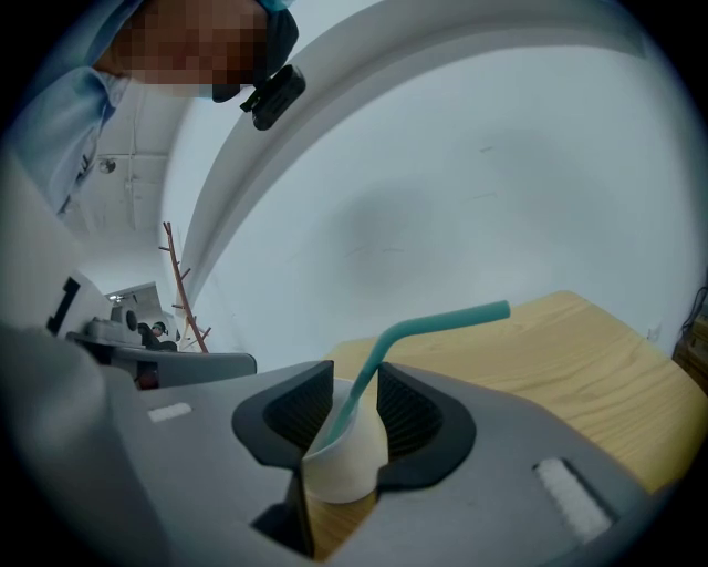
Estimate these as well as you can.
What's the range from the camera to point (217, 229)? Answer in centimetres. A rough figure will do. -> Depth: 74 centimetres.
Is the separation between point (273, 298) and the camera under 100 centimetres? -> yep
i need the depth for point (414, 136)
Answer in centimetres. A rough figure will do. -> Estimated at 29 centimetres.
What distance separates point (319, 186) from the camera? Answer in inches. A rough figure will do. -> That's 17 inches.
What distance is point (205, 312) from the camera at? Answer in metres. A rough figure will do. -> 1.19 metres.
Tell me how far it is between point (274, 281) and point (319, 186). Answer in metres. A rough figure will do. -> About 0.37 metres, straight-line.
